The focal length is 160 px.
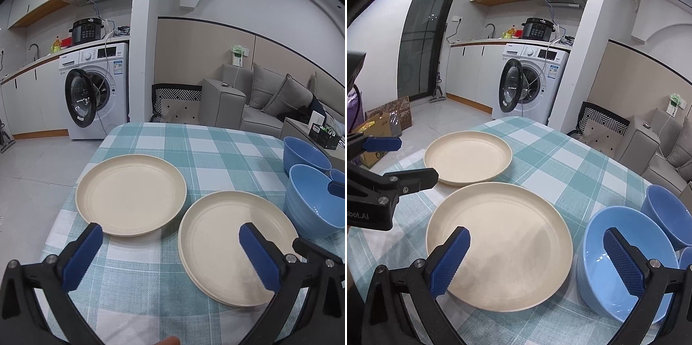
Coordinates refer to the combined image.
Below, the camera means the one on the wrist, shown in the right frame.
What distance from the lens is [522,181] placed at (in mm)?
330

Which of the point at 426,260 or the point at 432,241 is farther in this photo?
the point at 432,241

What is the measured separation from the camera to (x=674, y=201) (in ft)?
0.813

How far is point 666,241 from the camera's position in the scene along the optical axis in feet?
0.488

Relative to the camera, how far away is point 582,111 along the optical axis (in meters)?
1.557

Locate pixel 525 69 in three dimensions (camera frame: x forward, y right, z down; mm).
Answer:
(1190, 29, -884)

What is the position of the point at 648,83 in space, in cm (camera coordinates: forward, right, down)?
(102.0, 120.8, -91.0)

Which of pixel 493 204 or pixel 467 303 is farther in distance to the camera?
pixel 493 204

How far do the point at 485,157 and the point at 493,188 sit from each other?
0.410 ft

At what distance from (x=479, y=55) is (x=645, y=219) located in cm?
208.2

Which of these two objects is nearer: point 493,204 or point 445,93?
point 493,204

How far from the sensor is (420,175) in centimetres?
11.5

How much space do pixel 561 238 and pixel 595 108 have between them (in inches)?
65.18

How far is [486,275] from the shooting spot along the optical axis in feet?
0.565

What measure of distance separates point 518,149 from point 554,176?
125 mm

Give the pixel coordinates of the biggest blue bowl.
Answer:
(616, 270)

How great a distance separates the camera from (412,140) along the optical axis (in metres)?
1.192

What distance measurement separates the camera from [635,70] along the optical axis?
105.0 cm
